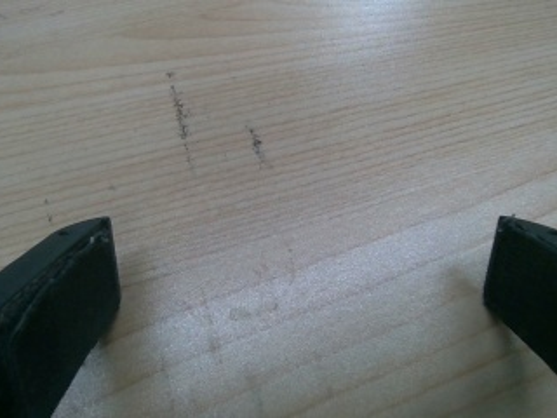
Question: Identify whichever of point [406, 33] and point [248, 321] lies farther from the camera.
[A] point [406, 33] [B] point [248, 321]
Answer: A

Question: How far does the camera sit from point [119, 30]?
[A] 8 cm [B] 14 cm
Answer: B

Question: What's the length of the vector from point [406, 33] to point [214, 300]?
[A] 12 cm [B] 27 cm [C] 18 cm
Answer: A

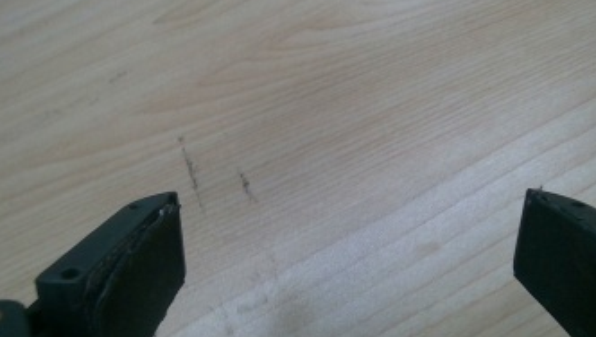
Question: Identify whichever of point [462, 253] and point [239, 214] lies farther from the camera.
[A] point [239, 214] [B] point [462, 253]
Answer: A

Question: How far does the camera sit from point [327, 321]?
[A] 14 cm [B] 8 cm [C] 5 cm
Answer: A

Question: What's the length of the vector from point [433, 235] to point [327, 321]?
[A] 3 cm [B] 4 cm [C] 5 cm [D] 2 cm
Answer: C

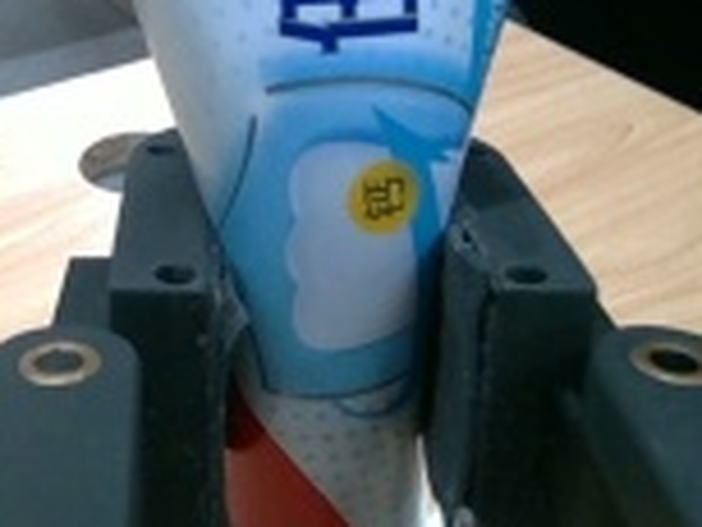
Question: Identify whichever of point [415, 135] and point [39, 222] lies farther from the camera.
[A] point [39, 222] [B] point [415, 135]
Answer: A

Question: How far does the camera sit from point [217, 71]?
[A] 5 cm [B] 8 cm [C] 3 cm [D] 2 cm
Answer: B

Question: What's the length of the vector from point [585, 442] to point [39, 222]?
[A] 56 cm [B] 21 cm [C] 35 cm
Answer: C

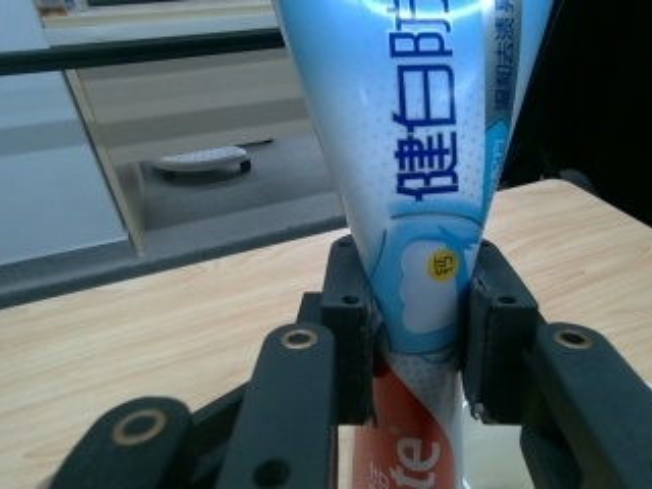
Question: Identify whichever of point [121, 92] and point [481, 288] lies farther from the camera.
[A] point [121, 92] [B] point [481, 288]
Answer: A

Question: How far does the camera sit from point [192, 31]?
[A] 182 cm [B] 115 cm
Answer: B

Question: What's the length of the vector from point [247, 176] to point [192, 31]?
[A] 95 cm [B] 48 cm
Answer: A

